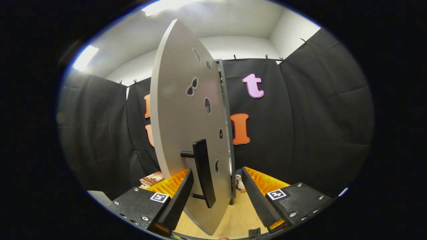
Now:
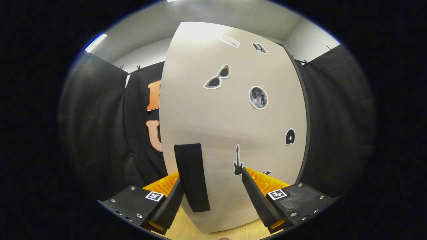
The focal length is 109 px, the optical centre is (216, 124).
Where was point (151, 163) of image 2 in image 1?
[151, 159]
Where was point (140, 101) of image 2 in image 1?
[139, 110]
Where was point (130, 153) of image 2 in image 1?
[135, 151]
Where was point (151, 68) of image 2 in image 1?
[145, 81]
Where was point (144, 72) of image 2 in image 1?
[140, 85]
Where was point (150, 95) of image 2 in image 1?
[146, 105]
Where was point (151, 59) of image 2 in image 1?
[145, 71]
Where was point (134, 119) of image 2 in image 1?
[136, 124]
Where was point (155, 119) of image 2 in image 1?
[150, 123]
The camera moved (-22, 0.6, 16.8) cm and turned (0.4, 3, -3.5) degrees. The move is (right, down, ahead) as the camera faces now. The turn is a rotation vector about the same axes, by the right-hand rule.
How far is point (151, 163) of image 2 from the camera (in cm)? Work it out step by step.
In image 1: (151, 159)
Lens distortion: too large to triangulate
Depth by eye: about 77.6 cm
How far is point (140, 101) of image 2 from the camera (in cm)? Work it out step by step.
In image 1: (139, 110)
Lens distortion: too large to triangulate
Depth by eye: about 77.7 cm
